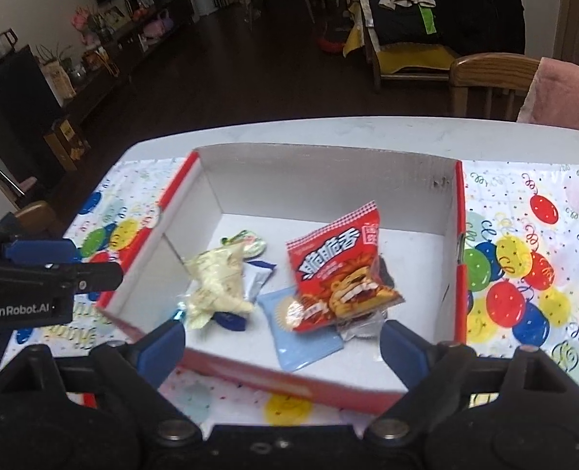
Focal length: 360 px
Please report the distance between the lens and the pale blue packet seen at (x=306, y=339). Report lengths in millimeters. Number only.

326

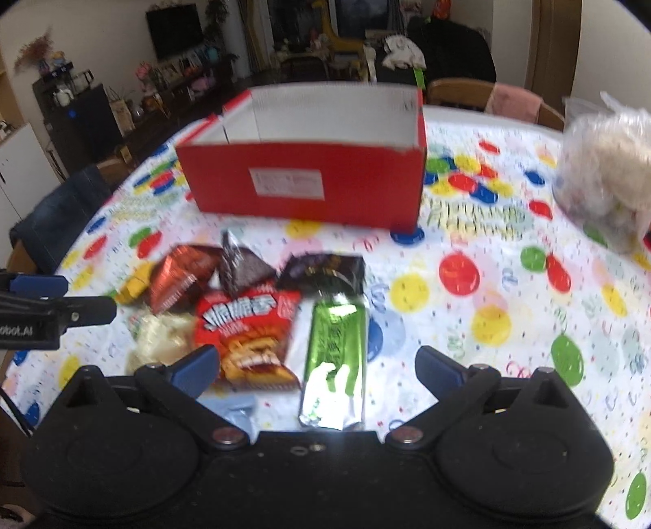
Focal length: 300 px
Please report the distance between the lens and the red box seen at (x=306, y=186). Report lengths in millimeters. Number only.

308

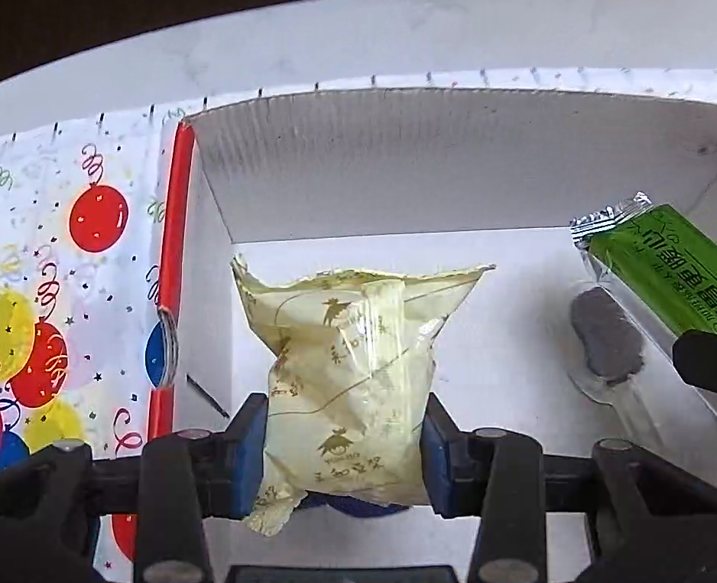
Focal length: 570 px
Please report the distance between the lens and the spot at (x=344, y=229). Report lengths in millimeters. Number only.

312

